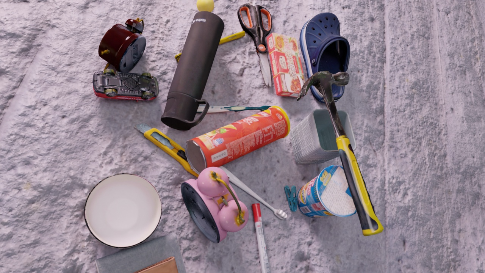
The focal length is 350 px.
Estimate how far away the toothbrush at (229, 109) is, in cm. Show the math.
Edge pixels: (197, 108), (267, 108)
True size across the view ≈ 15.0 cm
Apparent size = 267 - 197 = 70 px
Depth = focal length * true size / apparent size = 350 * 15.0 / 70 = 75.0 cm
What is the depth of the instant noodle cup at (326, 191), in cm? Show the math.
Edge pixels: (297, 205), (354, 205)
True size across the view ≈ 11.3 cm
Apparent size = 354 - 297 = 57 px
Depth = focal length * true size / apparent size = 350 * 11.3 / 57 = 69.4 cm
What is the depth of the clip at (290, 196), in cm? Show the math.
Edge pixels: (288, 185), (294, 211)
True size across the view ≈ 5.5 cm
Apparent size = sqrt((294 - 288)^2 + (211 - 185)^2) = 27 px
Depth = focal length * true size / apparent size = 350 * 5.5 / 27 = 71.3 cm
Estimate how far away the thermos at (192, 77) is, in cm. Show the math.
Edge pixels: (212, 12), (179, 129)
True size across the view ≈ 24.3 cm
Apparent size = sqrt((212 - 179)^2 + (129 - 12)^2) = 122 px
Depth = focal length * true size / apparent size = 350 * 24.3 / 122 = 69.7 cm
